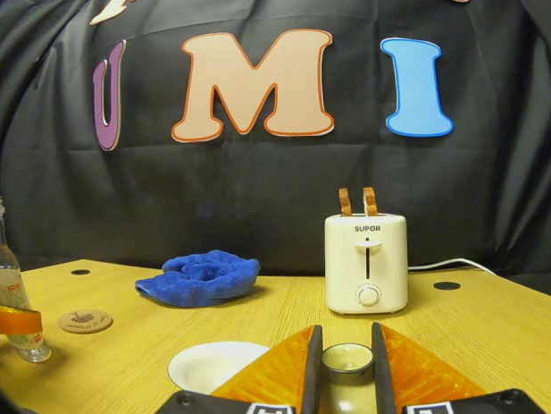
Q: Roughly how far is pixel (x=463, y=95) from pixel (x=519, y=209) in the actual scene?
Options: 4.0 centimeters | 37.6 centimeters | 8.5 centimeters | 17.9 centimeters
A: 37.6 centimeters
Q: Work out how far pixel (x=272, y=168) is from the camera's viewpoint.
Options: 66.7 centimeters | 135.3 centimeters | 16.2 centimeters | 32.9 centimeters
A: 66.7 centimeters
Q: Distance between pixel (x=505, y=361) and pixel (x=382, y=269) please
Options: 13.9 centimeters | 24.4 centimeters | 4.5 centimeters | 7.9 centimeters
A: 24.4 centimeters
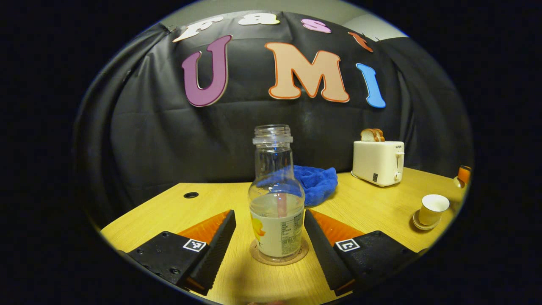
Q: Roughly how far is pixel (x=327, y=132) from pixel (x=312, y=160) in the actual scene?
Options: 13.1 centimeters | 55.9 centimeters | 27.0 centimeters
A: 13.1 centimeters
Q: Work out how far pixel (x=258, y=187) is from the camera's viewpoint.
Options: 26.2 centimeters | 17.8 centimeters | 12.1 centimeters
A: 12.1 centimeters
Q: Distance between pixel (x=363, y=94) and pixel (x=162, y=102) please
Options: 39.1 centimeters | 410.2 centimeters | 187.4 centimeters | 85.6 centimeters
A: 85.6 centimeters
